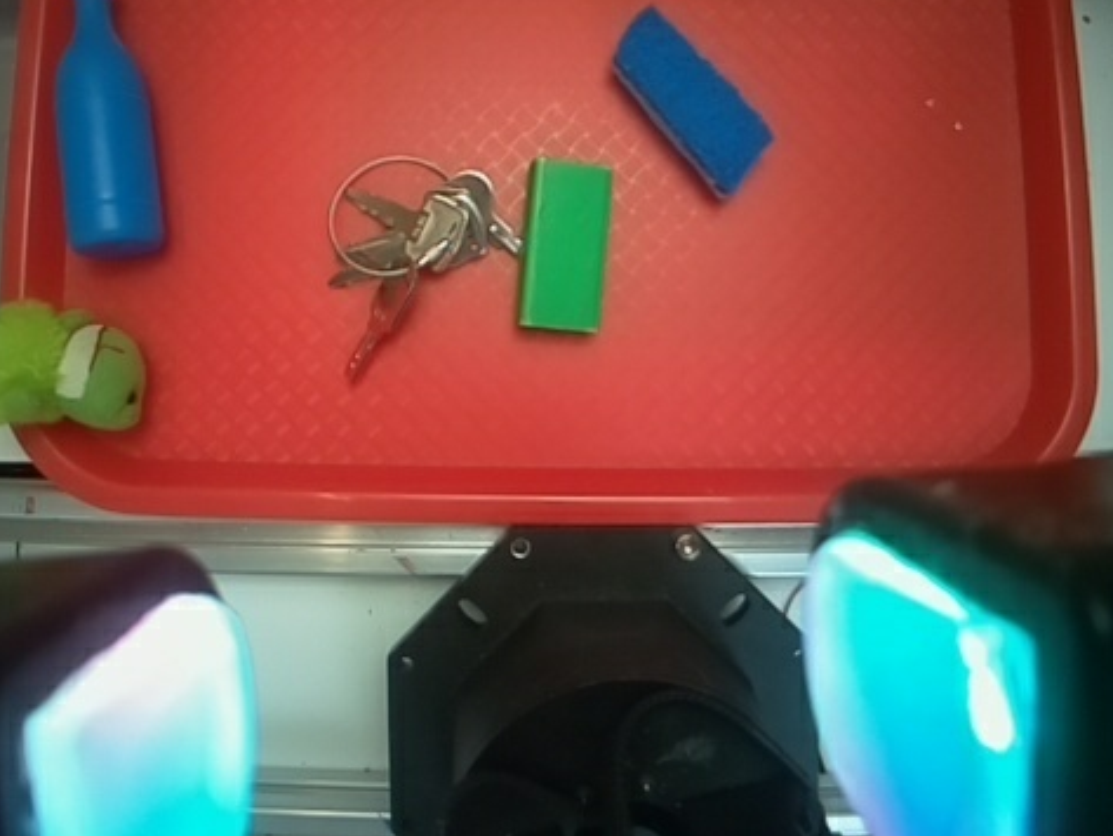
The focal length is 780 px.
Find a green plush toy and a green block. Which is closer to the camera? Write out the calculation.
Green plush toy: at (36, 370), depth: about 26.3 cm
Green block: at (568, 241), depth: about 29.6 cm
Compare the depths: 26.3 < 29.6
Answer: green plush toy
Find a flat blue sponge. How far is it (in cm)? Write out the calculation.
Pixel: (692, 100)
Endpoints: (626, 33), (752, 169)
Span in pixels = sqrt((752 - 626)^2 + (169 - 33)^2) = 185 px
Real span: about 7.2 cm
Depth = focal length * real span / span in pixels = 780 * 7.2 / 185 = 30.4 cm
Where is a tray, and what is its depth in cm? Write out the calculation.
Pixel: (810, 380)
Endpoints: (12, 134), (1081, 134)
Span in pixels = 1081 - 12 = 1069 px
Real span: about 42.5 cm
Depth = focal length * real span / span in pixels = 780 * 42.5 / 1069 = 31.0 cm
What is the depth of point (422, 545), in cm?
30.4
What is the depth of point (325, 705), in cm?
30.2
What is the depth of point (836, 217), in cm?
31.2
